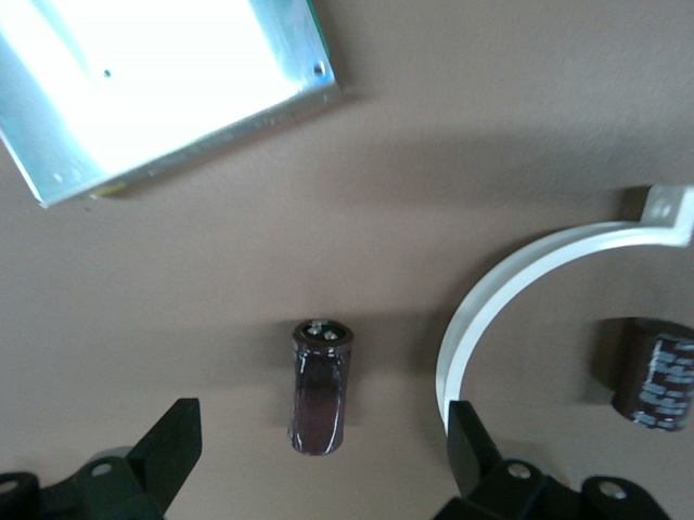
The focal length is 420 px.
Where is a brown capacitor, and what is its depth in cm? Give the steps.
Position in the image: (321, 387)
Edge pixels: (317, 456), (323, 318)
Size in the image = sqrt((323 - 317)^2 + (456 - 318)^2) = 138 px
Real size: about 6.8 cm
Depth = focal length * real size / size in the image = 420 * 6.8 / 138 = 20.7 cm
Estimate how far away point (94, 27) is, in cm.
14.9
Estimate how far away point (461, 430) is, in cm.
13.1
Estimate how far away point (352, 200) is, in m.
0.201
